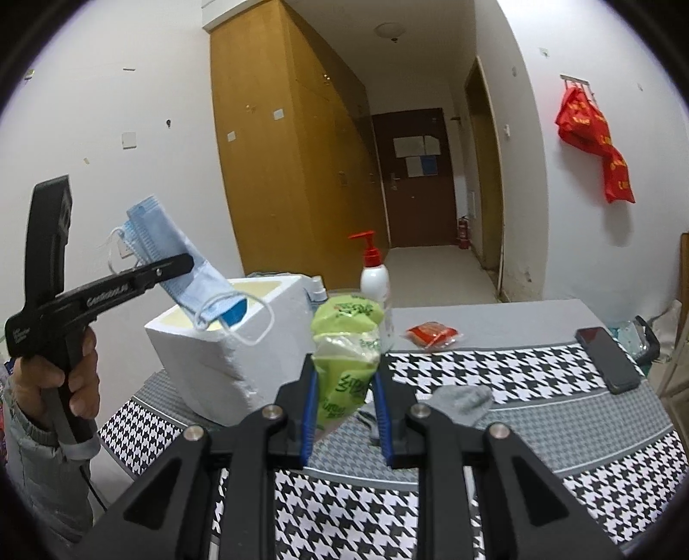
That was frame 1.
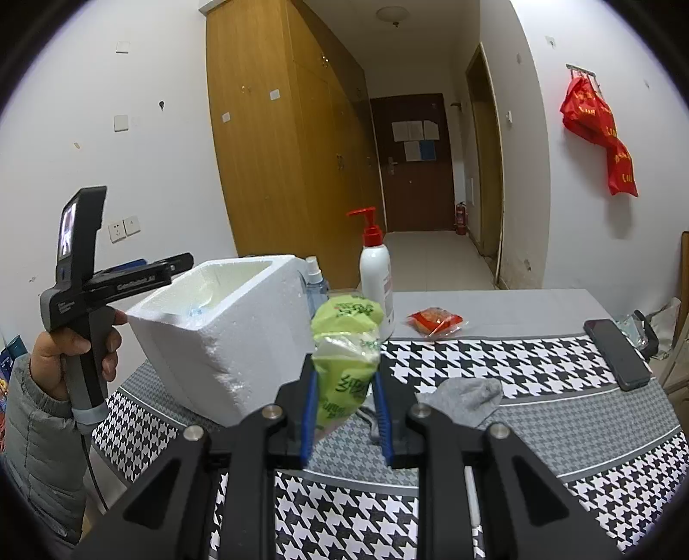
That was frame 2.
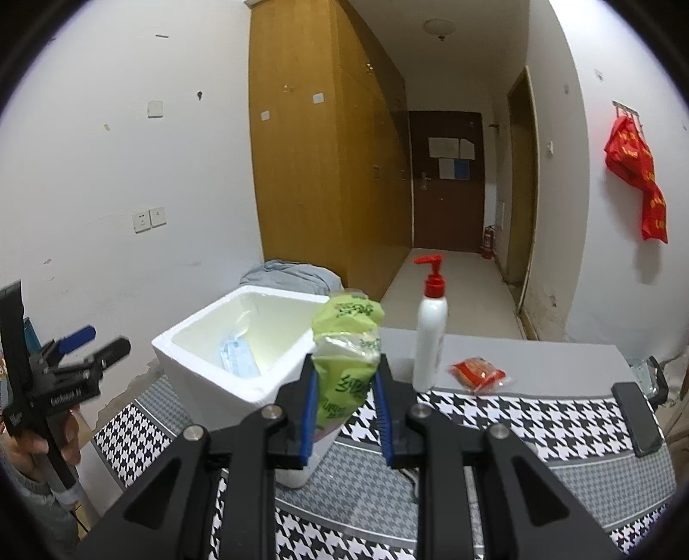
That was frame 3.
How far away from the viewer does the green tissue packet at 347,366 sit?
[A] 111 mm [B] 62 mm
A
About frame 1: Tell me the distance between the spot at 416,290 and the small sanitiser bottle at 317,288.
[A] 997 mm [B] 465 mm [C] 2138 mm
C
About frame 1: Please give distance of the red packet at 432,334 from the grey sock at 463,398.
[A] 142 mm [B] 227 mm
A
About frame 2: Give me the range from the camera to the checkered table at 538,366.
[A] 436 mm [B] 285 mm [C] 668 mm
B
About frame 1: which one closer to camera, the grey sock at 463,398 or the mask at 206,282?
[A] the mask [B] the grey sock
A
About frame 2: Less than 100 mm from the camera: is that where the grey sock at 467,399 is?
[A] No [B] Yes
A
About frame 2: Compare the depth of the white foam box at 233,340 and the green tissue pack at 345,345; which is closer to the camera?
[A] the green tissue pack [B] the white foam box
A
